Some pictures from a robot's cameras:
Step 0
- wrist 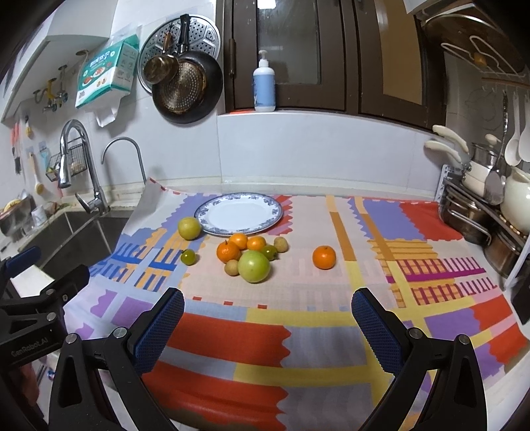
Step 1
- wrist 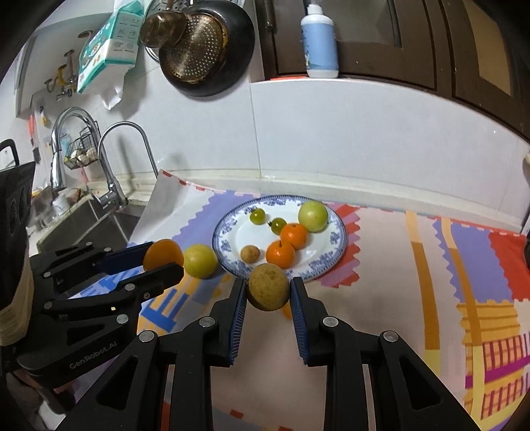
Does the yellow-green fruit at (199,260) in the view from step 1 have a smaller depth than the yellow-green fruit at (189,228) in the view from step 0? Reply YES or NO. YES
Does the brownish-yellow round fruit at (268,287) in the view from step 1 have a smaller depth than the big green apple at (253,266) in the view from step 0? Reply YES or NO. YES
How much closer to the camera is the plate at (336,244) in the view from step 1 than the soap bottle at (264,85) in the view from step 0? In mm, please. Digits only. 150
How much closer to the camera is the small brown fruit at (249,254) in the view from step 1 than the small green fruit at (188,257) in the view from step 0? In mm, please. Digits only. 59
